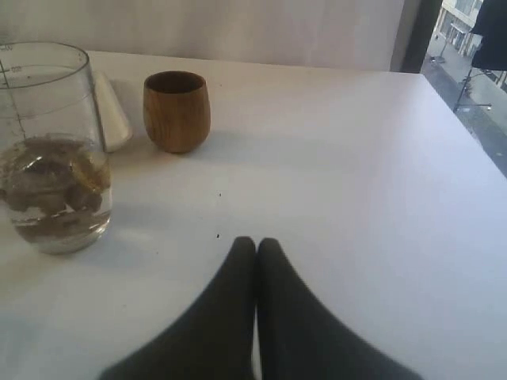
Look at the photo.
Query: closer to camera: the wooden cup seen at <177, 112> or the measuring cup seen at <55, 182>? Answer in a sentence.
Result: In this photo, of the wooden cup seen at <177, 112> and the measuring cup seen at <55, 182>, the one closer to the camera is the measuring cup.
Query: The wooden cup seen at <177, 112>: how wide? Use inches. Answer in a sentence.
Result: To fit around the wooden cup seen at <177, 112>, the fingers should spread 2.9 in.
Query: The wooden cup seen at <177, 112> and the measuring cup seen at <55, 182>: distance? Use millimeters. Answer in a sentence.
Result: The estimated distance from the measuring cup seen at <55, 182> to the wooden cup seen at <177, 112> is 165 mm.
